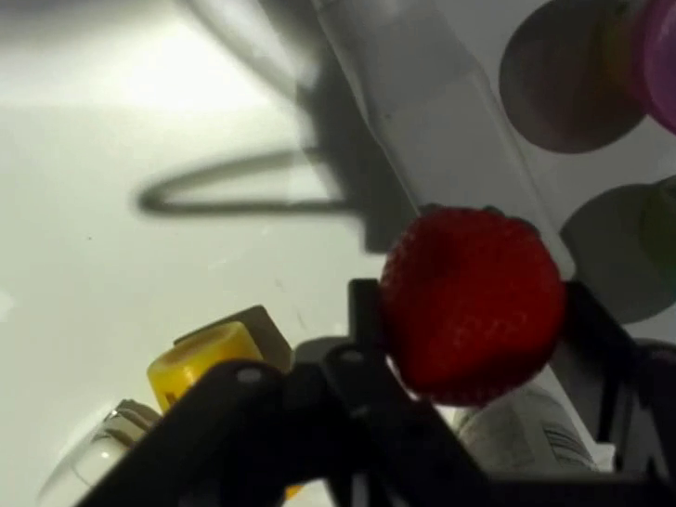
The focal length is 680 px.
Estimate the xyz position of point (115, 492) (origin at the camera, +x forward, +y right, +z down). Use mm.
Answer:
(91, -29, 32)

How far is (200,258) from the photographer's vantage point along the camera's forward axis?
0.828 feet

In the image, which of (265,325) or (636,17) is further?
(265,325)

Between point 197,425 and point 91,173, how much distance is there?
0.162 meters

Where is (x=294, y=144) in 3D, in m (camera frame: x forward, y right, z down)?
(0.237, -0.015, -0.038)

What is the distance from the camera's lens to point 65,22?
22.5 cm

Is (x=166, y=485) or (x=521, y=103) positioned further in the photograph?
(x=521, y=103)

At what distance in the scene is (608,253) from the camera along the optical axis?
0.247 metres

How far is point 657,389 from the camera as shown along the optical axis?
11.1 cm

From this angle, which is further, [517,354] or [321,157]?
[321,157]

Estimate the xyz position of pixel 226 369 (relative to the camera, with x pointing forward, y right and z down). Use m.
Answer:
(0.119, -0.019, 0.020)

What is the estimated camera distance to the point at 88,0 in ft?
0.729

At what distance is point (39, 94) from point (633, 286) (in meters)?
0.223

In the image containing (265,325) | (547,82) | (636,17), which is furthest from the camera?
(265,325)

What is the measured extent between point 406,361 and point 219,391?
0.156 feet

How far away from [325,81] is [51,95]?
94 millimetres

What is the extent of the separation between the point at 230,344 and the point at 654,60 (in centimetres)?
15.8

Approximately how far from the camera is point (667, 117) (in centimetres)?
17.7

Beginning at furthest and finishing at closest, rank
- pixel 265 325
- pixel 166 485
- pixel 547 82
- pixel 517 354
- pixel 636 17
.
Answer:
pixel 265 325
pixel 547 82
pixel 636 17
pixel 517 354
pixel 166 485

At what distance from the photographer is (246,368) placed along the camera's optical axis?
11.9 cm

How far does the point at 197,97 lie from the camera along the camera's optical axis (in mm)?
232

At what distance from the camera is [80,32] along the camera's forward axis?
8.89 inches

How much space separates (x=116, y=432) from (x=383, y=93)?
16.3cm
